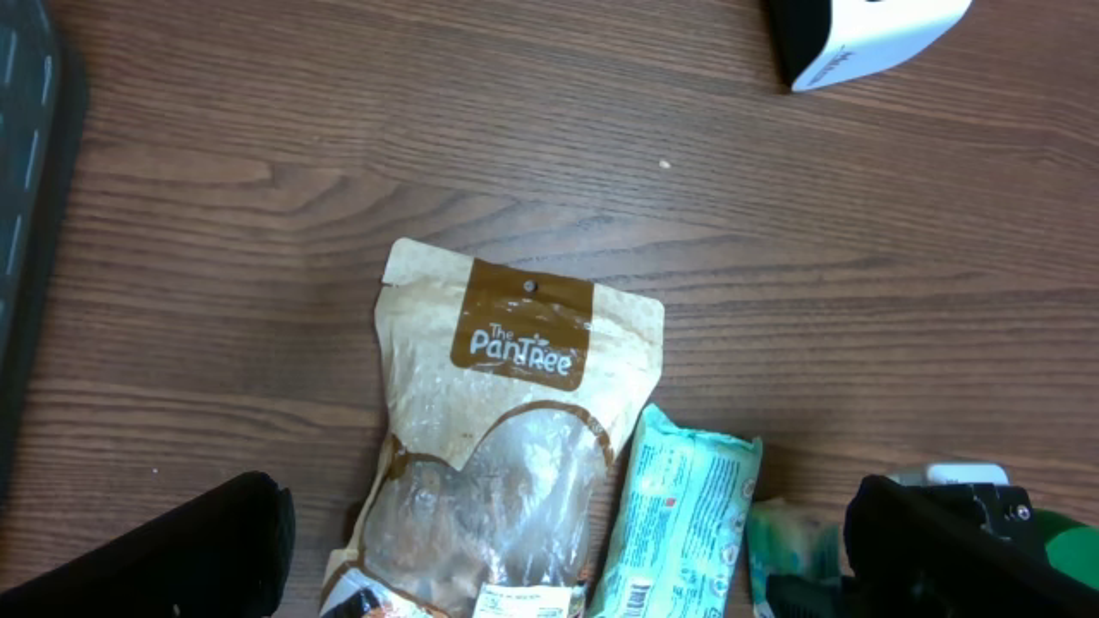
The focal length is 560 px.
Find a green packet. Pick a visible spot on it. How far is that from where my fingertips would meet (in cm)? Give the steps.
Where the fingertips would meet: pixel (546, 507), depth ≈ 9.5 cm
Green packet: pixel (692, 472), depth ≈ 30.4 cm
Forward = object depth - fingertip depth = 30.4 - 9.5 = 20.9 cm
Right of the fingertips ≈ 7.8 cm
Down from the fingertips ≈ 5.5 cm
Distance = √(forward² + right² + down²) = √(20.9² + 7.8² + 5.5²) = 23.0 cm
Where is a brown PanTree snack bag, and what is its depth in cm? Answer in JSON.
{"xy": [524, 351], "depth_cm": 28.7}
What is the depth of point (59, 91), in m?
0.261
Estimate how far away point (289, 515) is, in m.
0.100
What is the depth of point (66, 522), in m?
0.277
